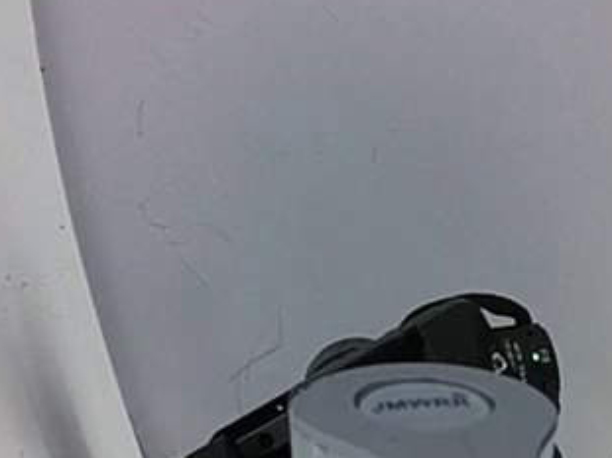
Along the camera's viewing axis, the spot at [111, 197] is 84.5 cm out.
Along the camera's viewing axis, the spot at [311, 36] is 77.6 cm out.
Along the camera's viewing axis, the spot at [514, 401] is 7.5 cm out.
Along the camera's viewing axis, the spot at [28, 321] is 68.5 cm out.
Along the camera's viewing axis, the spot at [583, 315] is 73.6 cm out.
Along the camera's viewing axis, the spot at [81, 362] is 76.6 cm out.
